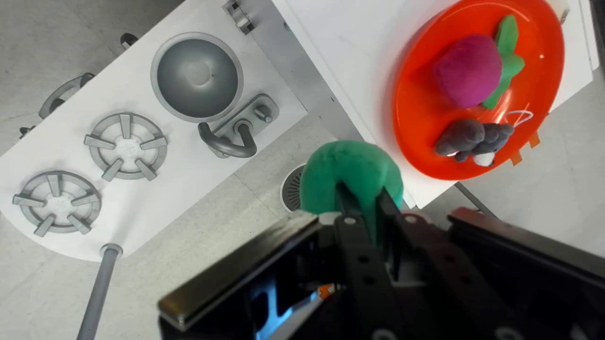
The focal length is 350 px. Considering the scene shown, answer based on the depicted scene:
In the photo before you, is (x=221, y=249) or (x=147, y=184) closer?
(x=147, y=184)

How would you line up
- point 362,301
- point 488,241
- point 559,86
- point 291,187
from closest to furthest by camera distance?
point 362,301
point 488,241
point 559,86
point 291,187

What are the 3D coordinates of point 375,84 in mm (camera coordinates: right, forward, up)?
(68, 319, 79)

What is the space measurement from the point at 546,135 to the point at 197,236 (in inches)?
62.53

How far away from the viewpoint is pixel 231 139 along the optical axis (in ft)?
2.234

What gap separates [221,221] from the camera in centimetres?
130.0

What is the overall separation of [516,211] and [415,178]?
1692mm

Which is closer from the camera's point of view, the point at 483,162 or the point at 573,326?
the point at 573,326

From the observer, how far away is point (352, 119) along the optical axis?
325 mm

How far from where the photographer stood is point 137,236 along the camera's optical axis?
74.8 centimetres

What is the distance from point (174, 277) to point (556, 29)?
4.570 feet

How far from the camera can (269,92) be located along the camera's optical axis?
2.215ft

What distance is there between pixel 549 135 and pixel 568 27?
1509 millimetres

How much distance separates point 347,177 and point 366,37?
0.595 ft

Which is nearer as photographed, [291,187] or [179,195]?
[179,195]

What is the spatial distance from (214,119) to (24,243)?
3.144ft

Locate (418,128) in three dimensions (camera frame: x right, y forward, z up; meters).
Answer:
(0.117, 0.348, 0.042)

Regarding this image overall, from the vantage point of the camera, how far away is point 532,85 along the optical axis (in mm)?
360

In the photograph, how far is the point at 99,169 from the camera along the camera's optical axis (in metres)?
0.653

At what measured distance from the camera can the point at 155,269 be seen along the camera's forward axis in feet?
4.347

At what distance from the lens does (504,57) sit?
321mm

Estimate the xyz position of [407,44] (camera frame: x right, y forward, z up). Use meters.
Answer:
(0.096, 0.314, 0.114)

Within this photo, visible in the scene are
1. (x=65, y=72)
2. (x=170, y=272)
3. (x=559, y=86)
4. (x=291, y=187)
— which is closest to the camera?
(x=559, y=86)
